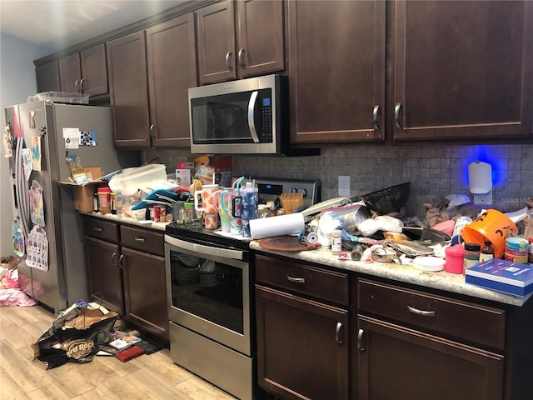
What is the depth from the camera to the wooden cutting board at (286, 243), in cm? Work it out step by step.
Edge pixels: (258, 244), (306, 244)
Physical size parallel to the image plane ≈ 21.5 cm
Apparent size = 306 − 258 = 48 px
Focal length ≈ 440 px
Distance = focal length × physical size ÷ apparent size = 440 × 21.5 ÷ 48 = 197.1 cm
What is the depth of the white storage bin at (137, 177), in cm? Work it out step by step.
Edge pixels: (110, 189), (165, 166)
Physical size parallel to the image plane ≈ 41.4 cm
Apparent size = √((165 − 110)² + (189 − 166)²) = 60 px
Distance = focal length × physical size ÷ apparent size = 440 × 41.4 ÷ 60 = 303.6 cm
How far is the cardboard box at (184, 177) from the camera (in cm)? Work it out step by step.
Edge pixels: (183, 168), (183, 187)
Physical size parallel to the image plane ≈ 13.0 cm
Apparent size = 187 − 168 = 19 px
Distance = focal length × physical size ÷ apparent size = 440 × 13.0 ÷ 19 = 301.1 cm
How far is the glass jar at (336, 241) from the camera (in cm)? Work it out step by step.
Edge pixels: (336, 229), (336, 254)
Physical size parallel to the image plane ≈ 10.3 cm
Apparent size = 254 − 229 = 25 px
Distance = focal length × physical size ÷ apparent size = 440 × 10.3 ÷ 25 = 181.3 cm
